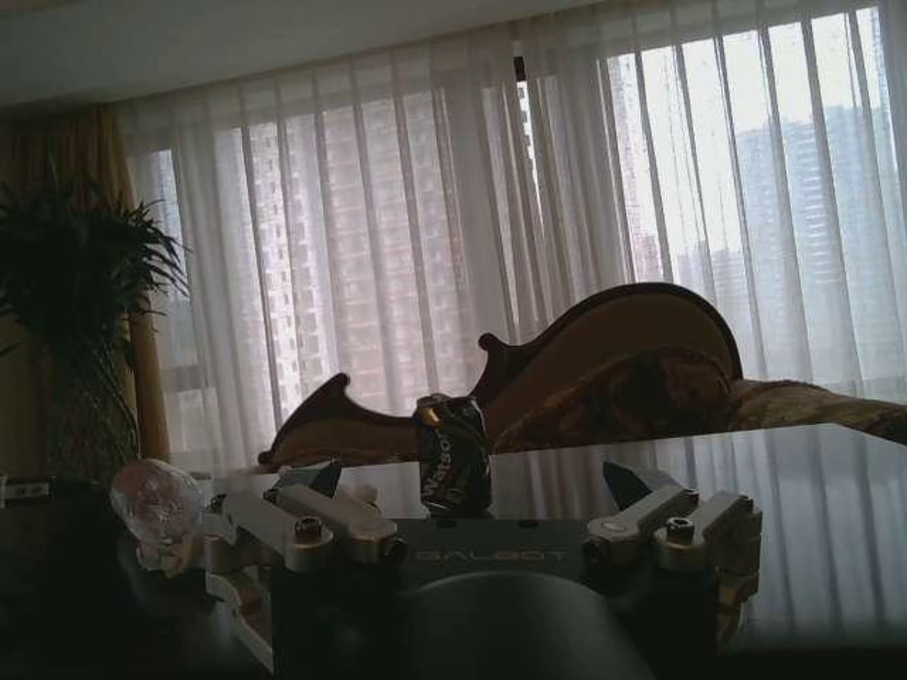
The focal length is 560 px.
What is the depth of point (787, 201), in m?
2.310
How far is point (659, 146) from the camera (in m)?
2.397
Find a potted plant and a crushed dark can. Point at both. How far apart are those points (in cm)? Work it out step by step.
Potted plant: pixel (82, 255), depth ≈ 189.1 cm
Crushed dark can: pixel (451, 439), depth ≈ 43.2 cm
Offset across the image ≈ 131.9 cm
Depth offset = 189.1 - 43.2 = 145.9 cm
Distance = √(offset across the image² + depth offset²) = √(131.9² + 145.9²) = 196.7 cm
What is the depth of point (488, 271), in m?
2.487
